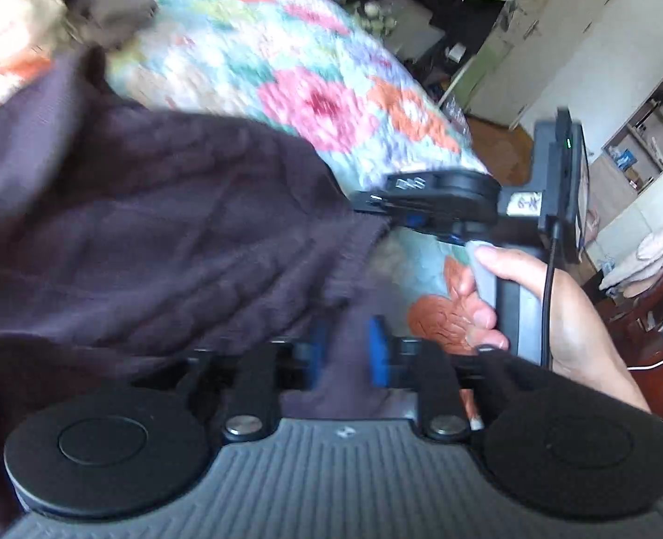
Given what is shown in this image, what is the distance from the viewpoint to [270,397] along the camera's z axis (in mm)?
71

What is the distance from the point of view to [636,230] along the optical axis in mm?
1669

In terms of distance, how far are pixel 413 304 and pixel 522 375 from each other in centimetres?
22.0

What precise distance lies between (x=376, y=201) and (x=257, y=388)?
224 mm

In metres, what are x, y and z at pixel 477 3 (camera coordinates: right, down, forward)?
(0.645, -1.168, 1.104)

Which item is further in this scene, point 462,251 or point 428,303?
point 462,251

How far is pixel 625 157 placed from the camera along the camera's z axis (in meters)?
1.884

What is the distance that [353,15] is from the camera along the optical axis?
1275mm

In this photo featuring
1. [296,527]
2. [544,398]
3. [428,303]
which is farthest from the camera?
[428,303]

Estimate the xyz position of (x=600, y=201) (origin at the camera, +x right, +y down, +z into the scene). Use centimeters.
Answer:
(199.4, -46.4, 197.4)

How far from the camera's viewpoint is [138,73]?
1.014 ft

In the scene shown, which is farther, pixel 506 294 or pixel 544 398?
pixel 506 294

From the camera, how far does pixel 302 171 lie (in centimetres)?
28.8

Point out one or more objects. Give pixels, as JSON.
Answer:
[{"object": "dark purple knit sweater", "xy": [153, 215]}]

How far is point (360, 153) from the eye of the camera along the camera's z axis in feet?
1.274

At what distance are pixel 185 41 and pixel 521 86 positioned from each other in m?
2.859

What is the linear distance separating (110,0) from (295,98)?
0.305 m

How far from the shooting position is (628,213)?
1.721m
